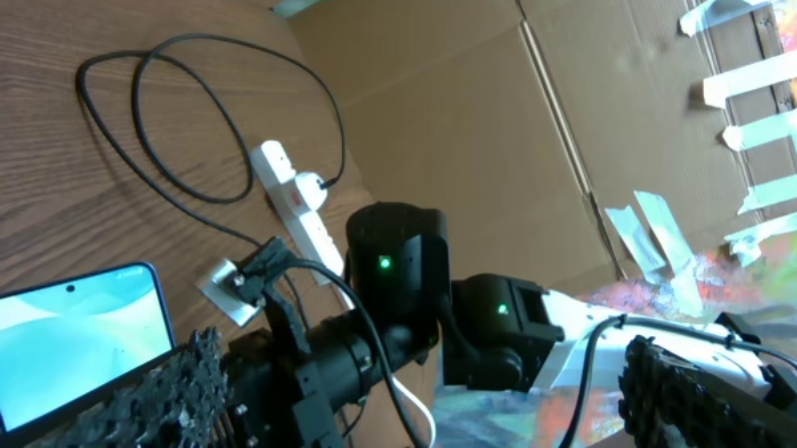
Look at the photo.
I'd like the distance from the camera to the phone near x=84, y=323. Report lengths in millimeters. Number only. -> 274
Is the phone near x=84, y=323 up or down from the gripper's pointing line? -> down
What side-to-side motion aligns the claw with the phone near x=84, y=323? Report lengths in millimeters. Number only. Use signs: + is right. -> -219
